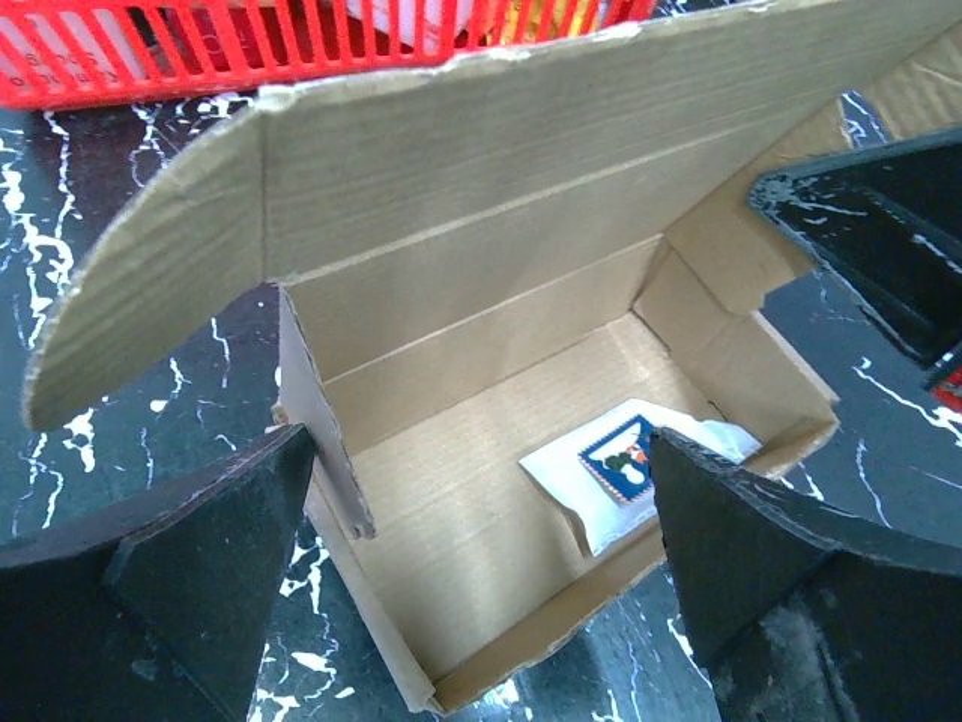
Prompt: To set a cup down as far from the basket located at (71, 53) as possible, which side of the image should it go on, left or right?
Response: right

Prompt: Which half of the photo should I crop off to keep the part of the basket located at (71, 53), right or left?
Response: right

